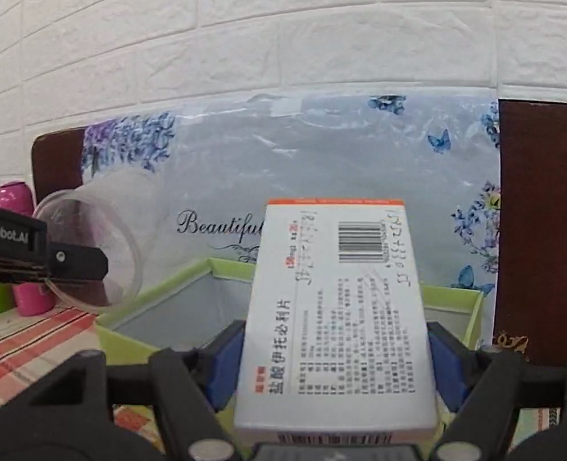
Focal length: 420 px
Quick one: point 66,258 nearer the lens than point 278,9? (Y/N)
Y

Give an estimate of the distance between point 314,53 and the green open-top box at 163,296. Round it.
About 27 cm

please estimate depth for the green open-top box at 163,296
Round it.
About 39 cm

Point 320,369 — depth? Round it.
About 12 cm

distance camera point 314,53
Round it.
About 37 cm

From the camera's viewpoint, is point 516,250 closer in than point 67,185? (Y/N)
Y

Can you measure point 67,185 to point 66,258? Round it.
About 45 cm

